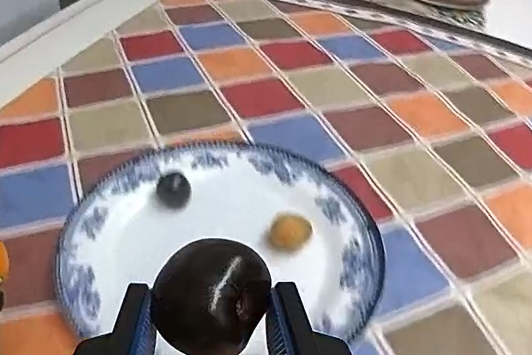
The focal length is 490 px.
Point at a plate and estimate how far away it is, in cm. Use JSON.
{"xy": [117, 241], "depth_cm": 33.2}
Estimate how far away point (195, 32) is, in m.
0.592
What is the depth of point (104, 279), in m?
0.302
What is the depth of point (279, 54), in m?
0.546
